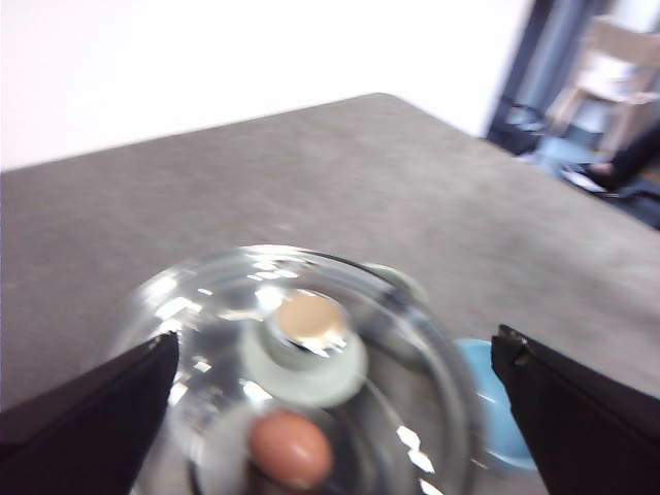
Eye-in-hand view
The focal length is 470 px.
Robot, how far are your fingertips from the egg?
21.2 cm.
